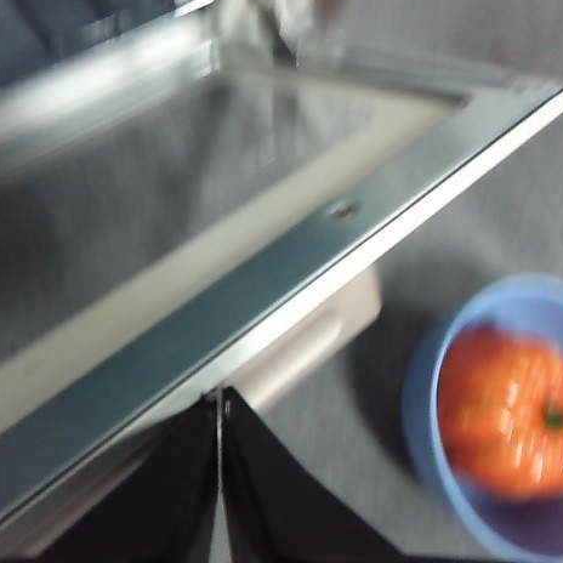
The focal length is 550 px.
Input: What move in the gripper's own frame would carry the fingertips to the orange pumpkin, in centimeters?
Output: right 14.2 centimetres, down 8.7 centimetres and forward 11.8 centimetres
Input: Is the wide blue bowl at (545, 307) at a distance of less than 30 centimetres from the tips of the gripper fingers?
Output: yep
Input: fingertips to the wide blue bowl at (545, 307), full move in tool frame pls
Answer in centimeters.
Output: right 17.1 centimetres, down 4.9 centimetres and forward 16.2 centimetres
